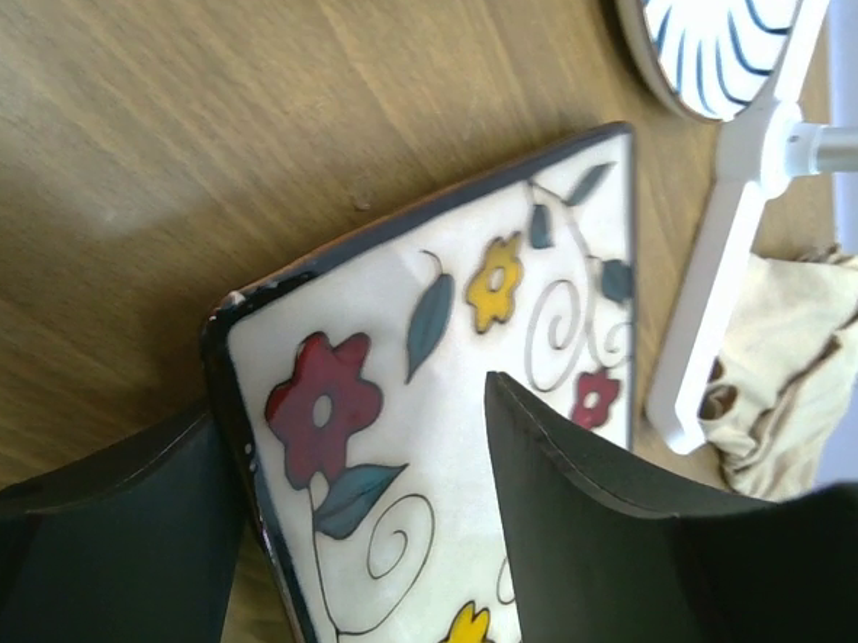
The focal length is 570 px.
Operator: After mirroring the image top-to-bottom, is the beige cloth seen at x=778, y=392 on the left or right side?
Robot: Right.
Operator: Could the gripper sweep through the whole right half of the photo and hit the part of the beige cloth seen at x=778, y=392?
Robot: Yes.
